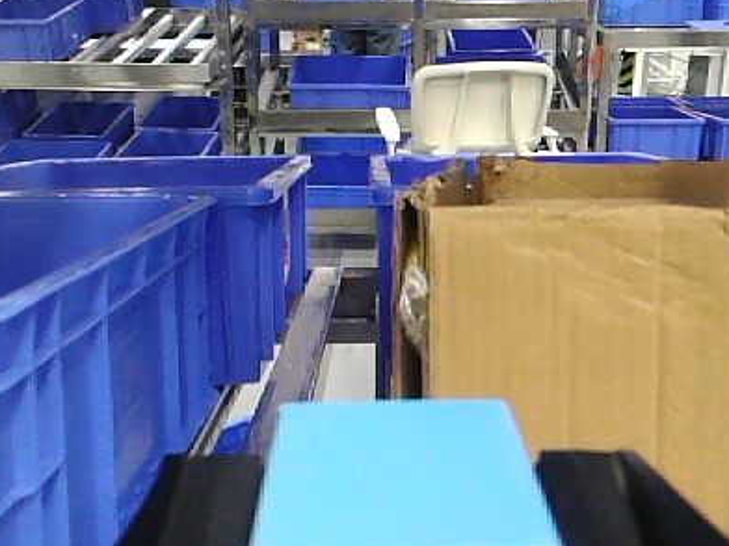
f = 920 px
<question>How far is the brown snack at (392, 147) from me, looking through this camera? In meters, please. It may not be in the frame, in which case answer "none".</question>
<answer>none</answer>
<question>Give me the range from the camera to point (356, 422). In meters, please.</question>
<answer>0.112</answer>
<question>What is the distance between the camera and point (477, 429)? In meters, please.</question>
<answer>0.111</answer>
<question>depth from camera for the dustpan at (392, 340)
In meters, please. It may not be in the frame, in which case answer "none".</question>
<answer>none</answer>
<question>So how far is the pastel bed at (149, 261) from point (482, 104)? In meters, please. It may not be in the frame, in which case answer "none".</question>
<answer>none</answer>
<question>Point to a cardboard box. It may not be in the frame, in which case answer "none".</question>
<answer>(696, 359)</answer>
